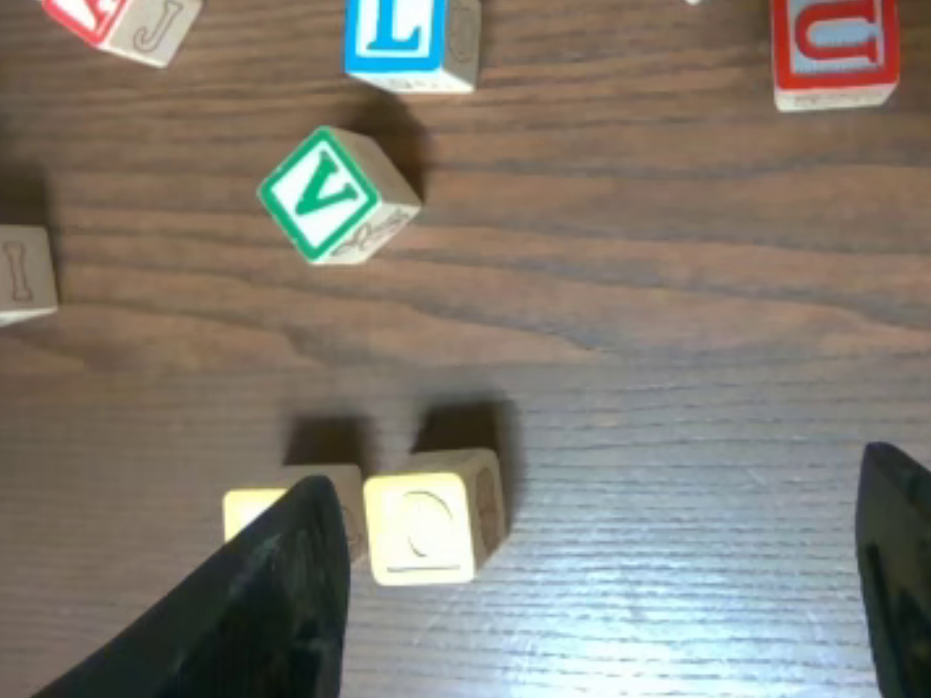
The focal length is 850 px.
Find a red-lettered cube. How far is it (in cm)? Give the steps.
Position in the image: (832, 6)
Edge pixels: (772, 43), (898, 37)
Size in the image = √((898 - 772)² + (43 - 37)²) = 126 px
Real size ≈ 3.0 cm
Distance = focal length × real size / size in the image = 850 × 3.0 / 126 = 20.2 cm
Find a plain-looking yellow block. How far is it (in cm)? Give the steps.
Position in the image: (432, 503)
Edge pixels: (369, 524), (502, 512)
Size in the image = √((502 - 369)² + (524 - 512)²) = 134 px
Real size ≈ 3.8 cm
Distance = focal length × real size / size in the image = 850 × 3.8 / 134 = 24.1 cm
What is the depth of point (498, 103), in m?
0.264
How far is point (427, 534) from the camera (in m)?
0.231
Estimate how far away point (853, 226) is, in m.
0.239
